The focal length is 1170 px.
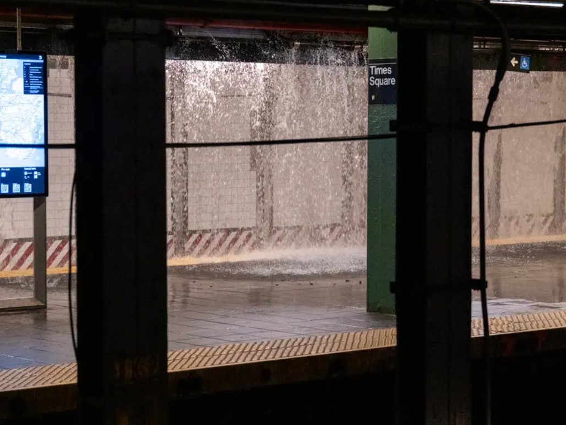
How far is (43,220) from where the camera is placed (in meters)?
10.6

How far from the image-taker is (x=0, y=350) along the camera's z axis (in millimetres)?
8250

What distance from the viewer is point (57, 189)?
15.1m

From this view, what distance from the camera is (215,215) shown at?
16596mm

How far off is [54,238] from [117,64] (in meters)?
10.9

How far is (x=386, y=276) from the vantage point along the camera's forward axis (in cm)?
1016

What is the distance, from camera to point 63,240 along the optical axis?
1495 centimetres

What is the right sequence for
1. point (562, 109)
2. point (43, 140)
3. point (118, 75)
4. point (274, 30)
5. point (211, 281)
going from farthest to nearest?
point (562, 109), point (274, 30), point (211, 281), point (43, 140), point (118, 75)

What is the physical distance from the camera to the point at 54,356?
798cm

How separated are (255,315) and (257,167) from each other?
711cm

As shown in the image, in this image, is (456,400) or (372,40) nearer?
(456,400)

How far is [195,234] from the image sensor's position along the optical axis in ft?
53.6

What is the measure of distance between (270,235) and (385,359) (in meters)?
9.72

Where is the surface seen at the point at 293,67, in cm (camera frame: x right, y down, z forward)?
(16, -217, 1754)

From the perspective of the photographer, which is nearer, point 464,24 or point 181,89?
point 464,24

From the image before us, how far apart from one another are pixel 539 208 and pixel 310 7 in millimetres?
16456

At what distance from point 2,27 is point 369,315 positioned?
6.22 meters

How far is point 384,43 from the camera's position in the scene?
10.1 meters

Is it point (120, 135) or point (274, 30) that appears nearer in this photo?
point (120, 135)

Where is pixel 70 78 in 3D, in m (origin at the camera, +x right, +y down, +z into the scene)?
(-2.73, -1.72, 15.04)

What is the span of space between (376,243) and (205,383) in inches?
147

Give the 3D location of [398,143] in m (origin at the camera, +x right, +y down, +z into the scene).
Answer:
(0.49, -0.29, 4.94)

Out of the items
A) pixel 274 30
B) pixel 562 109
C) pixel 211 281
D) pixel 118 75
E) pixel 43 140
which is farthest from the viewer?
pixel 562 109
